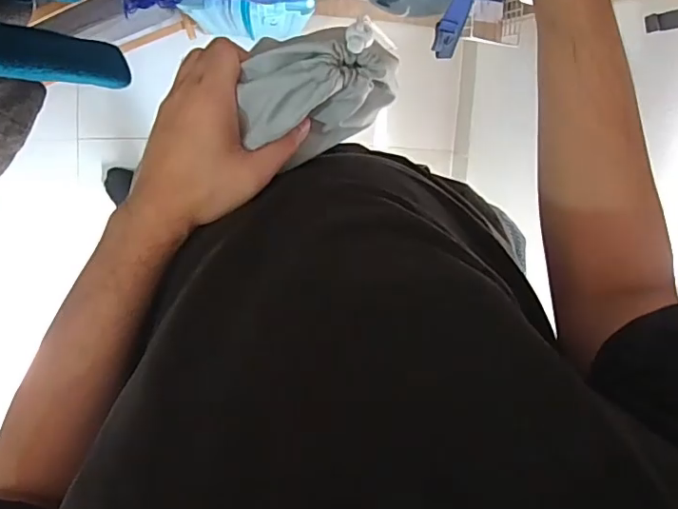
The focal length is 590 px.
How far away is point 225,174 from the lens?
381mm

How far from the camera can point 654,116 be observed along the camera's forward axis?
0.639 metres

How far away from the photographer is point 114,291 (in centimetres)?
36.2

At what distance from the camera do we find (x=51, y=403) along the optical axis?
337 millimetres

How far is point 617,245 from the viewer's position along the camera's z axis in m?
0.342

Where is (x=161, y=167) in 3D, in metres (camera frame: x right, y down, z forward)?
(-0.121, -0.060, 0.383)

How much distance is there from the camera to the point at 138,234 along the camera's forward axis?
0.375 metres

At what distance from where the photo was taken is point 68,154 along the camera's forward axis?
1.279m

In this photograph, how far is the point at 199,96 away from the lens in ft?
1.218

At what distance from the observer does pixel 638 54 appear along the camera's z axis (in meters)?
0.635

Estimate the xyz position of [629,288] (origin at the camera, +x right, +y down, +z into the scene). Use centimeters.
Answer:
(18.8, 2.1, 34.2)
